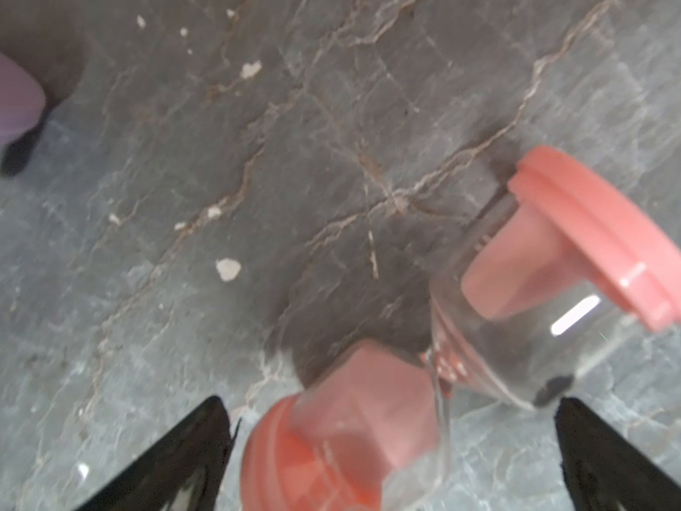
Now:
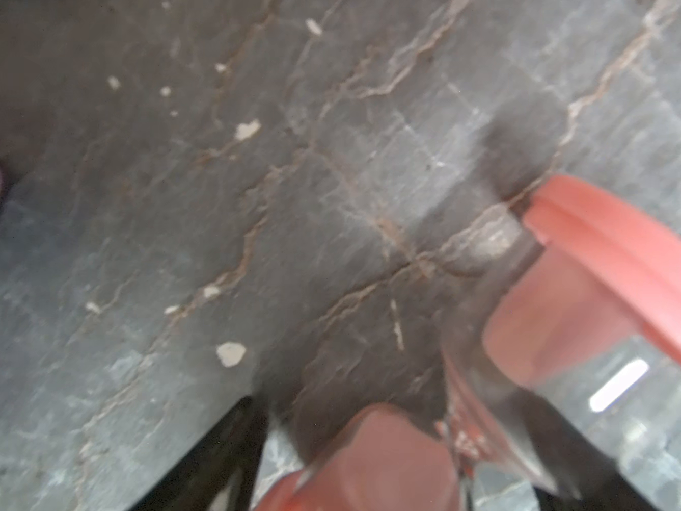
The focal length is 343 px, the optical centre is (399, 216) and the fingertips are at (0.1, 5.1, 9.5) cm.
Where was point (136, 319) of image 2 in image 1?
[150, 232]
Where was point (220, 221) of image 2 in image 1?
[224, 150]
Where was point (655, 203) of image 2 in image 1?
[610, 157]
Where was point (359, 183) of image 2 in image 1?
[344, 123]
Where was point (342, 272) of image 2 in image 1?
[327, 203]
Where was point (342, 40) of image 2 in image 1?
out of view
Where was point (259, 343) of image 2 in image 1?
[253, 262]
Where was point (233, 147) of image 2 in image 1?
[238, 84]
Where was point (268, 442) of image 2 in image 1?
[256, 352]
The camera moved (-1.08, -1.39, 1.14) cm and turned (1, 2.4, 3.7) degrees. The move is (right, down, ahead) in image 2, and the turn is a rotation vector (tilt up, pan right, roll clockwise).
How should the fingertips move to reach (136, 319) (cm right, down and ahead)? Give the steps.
Same point in image 1: (150, 232)
Lens distortion: small, but non-square pixels can throw off triangulation
Depth by eye: about 9.1 cm
Right of the camera: about -7.0 cm
Down from the camera: about 2.5 cm
From the fingertips = (right, down, depth) - fingertips = (-7.0, 2.5, 9.1) - (0.1, 5.1, 9.5) = (-7.1, -2.6, -0.4) cm
Between the fingers? no
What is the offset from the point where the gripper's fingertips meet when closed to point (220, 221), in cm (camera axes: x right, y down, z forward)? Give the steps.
Same point in image 1: (224, 150)
Lens distortion: small, but non-square pixels can throw off triangulation
Depth by eye: about 8.6 cm
Right of the camera = (x - centre x) * depth / focal length = (220 - 399) * 8.6 / 343 = -4.5 cm
Down from the camera = (y - centre y) * depth / focal length = (221 - 216) * 8.6 / 343 = 0.1 cm
From the fingertips = (right, down, depth) - fingertips = (-4.5, 0.1, 8.6) - (0.1, 5.1, 9.5) = (-4.6, -5.0, -0.9) cm
Between the fingers? no
